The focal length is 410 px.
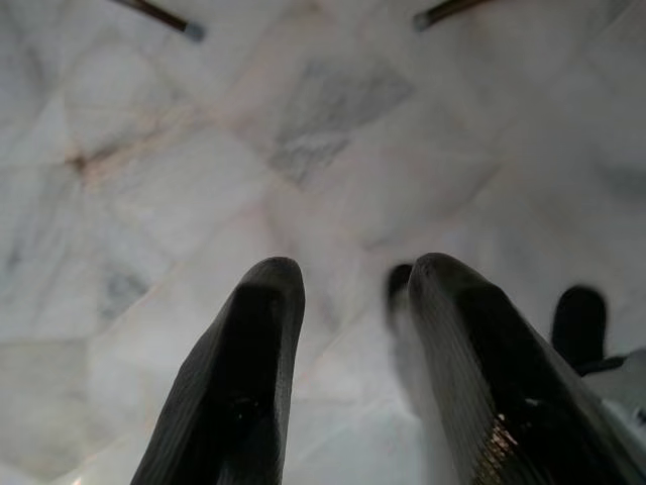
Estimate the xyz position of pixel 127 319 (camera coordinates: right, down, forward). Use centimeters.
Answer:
(-34.4, 13.5, 71.3)

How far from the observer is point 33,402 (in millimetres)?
757

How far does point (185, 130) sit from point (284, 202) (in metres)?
0.220

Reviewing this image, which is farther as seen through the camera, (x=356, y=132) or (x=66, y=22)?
(x=66, y=22)

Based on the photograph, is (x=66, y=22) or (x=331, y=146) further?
(x=66, y=22)

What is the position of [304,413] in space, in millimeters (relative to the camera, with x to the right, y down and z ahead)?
(-34, 278, 665)

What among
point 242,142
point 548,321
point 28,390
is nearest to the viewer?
point 548,321

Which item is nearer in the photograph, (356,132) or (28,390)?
(356,132)

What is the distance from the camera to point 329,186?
666 mm

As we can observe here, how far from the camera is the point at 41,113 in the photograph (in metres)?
0.794

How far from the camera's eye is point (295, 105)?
678 mm

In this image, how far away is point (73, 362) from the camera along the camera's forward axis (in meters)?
0.737

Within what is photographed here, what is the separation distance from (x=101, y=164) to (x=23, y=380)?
0.427 meters

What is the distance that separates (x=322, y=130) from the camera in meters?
0.670

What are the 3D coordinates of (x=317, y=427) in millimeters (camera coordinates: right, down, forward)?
(-13, 300, 662)

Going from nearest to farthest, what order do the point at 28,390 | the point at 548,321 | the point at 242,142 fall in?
the point at 548,321 < the point at 242,142 < the point at 28,390

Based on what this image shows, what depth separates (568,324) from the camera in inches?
24.22

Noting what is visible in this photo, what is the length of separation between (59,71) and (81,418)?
0.660 meters

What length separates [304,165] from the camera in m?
0.673

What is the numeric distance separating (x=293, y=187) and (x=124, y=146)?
1.080ft

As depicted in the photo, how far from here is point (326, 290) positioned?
66.3 cm

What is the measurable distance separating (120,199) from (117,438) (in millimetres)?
421

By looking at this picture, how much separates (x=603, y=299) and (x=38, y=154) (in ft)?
3.319
